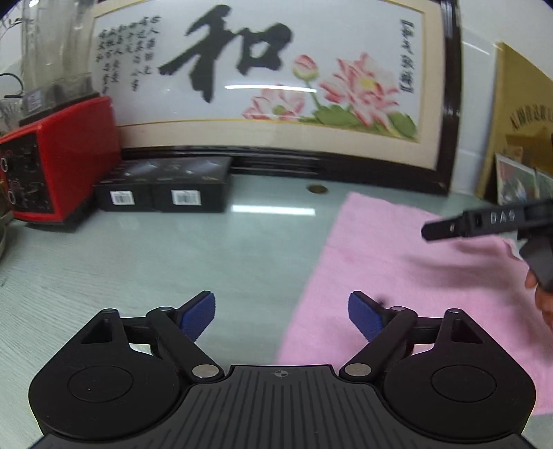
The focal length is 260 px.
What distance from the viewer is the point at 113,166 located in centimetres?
33.8

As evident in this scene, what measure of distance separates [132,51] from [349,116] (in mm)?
421

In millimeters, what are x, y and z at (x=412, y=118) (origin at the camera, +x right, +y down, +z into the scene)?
(227, -201, 376)

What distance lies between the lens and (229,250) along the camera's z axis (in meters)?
0.270

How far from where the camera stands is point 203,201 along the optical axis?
0.312 m

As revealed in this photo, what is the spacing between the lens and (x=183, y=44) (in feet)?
1.091

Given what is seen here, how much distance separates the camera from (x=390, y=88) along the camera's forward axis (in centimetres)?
35.8

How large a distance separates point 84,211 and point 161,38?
326 mm

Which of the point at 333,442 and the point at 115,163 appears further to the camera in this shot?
the point at 115,163

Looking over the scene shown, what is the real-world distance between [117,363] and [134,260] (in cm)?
21.9

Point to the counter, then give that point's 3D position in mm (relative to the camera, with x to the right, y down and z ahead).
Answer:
(173, 249), at (-119, 17, 265)

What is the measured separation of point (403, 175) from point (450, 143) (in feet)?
0.398

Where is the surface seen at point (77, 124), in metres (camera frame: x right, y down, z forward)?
(-0.270, -0.144, 0.236)

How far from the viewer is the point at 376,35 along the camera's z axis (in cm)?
31.8

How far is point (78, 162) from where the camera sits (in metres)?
0.257

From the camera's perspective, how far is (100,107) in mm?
276

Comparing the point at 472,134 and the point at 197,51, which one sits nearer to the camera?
the point at 197,51

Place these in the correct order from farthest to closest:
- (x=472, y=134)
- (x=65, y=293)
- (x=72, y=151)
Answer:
(x=472, y=134) > (x=72, y=151) > (x=65, y=293)
